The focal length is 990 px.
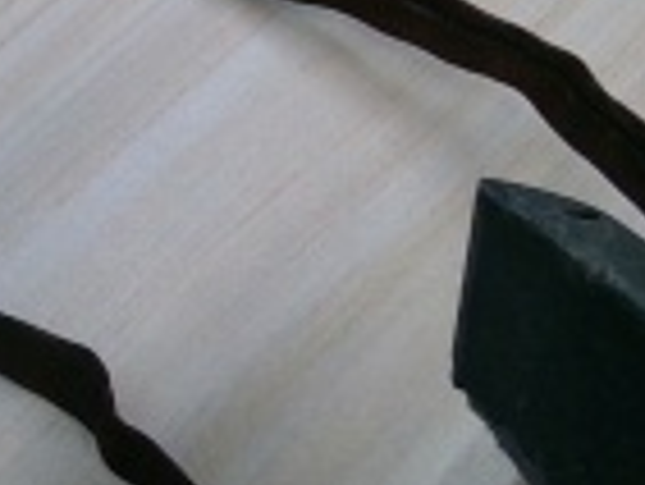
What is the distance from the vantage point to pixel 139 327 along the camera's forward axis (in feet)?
0.520

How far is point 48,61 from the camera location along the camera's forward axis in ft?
0.574

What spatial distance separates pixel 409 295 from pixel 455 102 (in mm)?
40

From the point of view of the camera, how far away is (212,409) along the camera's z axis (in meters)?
0.156

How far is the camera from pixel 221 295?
16.4 cm

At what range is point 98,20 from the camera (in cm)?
18.1

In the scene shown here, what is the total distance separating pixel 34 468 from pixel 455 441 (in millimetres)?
65

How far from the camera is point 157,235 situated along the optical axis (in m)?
0.166

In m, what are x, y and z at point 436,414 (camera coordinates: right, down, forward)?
(0.017, 0.026, 0.164)

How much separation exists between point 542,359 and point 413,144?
0.093m

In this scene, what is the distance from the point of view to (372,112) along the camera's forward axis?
18.5 centimetres

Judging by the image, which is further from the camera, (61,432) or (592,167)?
(592,167)

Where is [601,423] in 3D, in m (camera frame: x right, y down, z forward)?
(0.021, 0.014, 0.087)

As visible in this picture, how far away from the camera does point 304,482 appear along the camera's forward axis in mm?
155

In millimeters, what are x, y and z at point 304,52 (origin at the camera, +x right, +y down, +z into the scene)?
(-4, -35, 188)

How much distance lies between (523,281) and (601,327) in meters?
0.011

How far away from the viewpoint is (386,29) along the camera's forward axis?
0.192 m

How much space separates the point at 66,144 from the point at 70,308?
0.031m
